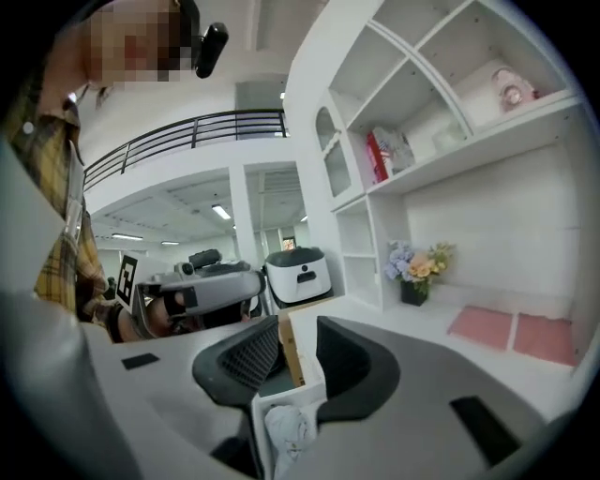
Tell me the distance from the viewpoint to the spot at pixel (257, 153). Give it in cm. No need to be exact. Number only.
179

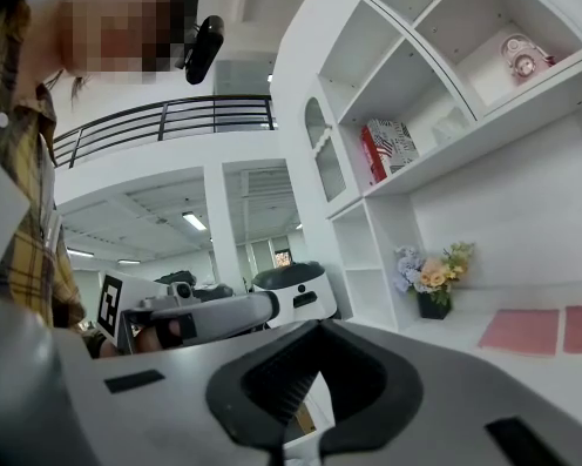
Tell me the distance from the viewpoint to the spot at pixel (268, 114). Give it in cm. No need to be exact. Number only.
236

